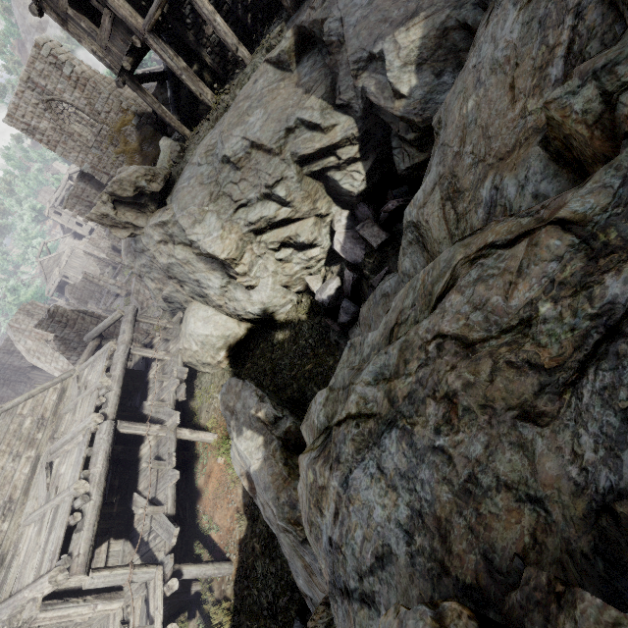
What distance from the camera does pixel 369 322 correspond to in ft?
25.3

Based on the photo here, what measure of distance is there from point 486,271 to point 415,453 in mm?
1320

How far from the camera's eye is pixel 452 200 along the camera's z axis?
13.1 ft

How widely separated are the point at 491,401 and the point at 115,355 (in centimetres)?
1548

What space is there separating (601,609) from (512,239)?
6.36ft

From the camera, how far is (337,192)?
34.8 ft

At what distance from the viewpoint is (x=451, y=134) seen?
4250 mm

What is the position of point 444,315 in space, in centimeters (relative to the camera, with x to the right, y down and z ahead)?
(93, 1, 223)

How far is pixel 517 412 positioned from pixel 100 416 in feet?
43.3

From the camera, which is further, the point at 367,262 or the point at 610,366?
the point at 367,262

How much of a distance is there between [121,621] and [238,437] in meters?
7.11

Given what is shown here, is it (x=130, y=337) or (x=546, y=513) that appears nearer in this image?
(x=546, y=513)

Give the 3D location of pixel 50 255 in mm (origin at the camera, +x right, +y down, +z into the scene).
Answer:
(-42478, -9413, 50625)

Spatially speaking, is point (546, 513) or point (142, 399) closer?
point (546, 513)

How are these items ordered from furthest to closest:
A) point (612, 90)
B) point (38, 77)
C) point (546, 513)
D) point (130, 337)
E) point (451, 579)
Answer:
1. point (38, 77)
2. point (130, 337)
3. point (612, 90)
4. point (451, 579)
5. point (546, 513)

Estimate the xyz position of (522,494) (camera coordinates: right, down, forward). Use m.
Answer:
(1.03, 0.89, 1.55)

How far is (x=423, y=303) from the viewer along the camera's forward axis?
2664mm

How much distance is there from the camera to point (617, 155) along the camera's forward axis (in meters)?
2.03

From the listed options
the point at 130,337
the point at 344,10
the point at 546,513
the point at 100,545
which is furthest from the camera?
the point at 130,337

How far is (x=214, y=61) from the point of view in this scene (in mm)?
13578

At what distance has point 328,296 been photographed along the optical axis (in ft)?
33.6

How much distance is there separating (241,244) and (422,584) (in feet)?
36.5

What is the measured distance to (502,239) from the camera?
2.25 metres
